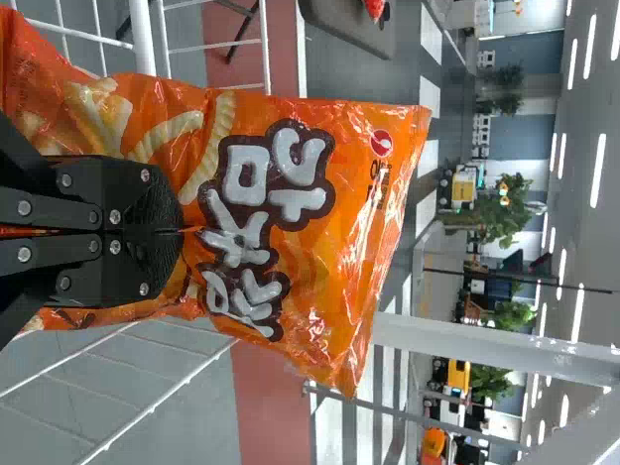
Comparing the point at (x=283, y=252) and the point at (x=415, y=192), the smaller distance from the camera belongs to the point at (x=283, y=252).
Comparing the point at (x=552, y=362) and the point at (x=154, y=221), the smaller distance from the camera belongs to the point at (x=154, y=221).
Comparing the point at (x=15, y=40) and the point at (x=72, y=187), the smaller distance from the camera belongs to the point at (x=72, y=187).
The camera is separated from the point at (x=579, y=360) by 7.1 inches.
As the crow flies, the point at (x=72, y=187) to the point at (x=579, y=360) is 8.6 inches.
